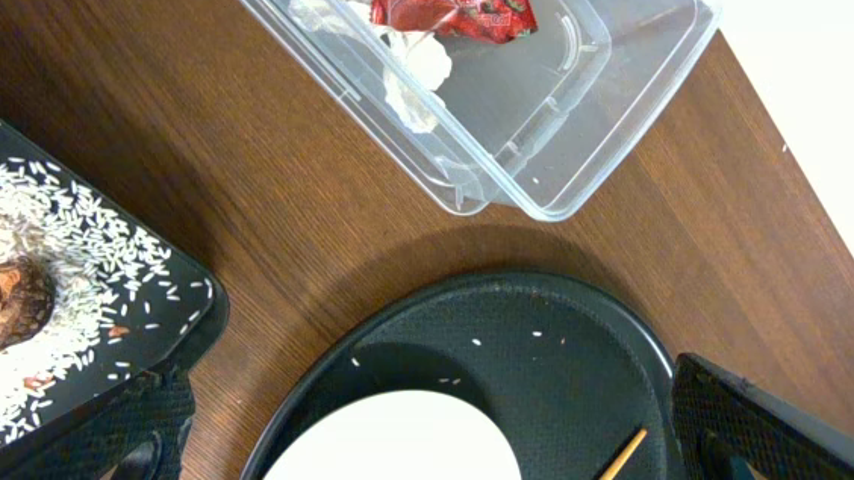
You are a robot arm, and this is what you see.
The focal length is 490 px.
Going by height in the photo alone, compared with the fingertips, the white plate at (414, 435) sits lower.
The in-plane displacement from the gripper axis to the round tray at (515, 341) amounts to 58 mm right and 171 mm down.
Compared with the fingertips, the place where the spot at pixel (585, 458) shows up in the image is lower.
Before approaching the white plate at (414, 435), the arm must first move 14 mm left and 205 mm down.
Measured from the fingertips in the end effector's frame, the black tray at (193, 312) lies 136 mm left, 102 mm down and 151 mm forward.
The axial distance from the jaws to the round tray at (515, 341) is 208 mm.
